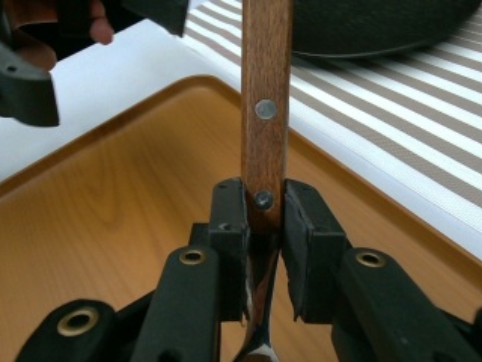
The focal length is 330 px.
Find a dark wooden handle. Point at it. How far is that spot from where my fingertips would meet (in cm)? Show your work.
Where the fingertips would meet: pixel (255, 200), depth ≈ 11.2 cm
Dark wooden handle: pixel (267, 23), depth ≈ 8.2 cm
Forward = object depth - fingertip depth = 8.2 - 11.2 = -3.0 cm
Right of the fingertips ≈ 0.1 cm
Down from the fingertips ≈ -4.6 cm
Distance = √(forward² + right² + down²) = √((-3.0)² + 0.1² + (-4.6)²) = 5.5 cm
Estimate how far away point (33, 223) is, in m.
0.257
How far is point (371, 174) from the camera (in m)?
0.218
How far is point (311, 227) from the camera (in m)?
0.072
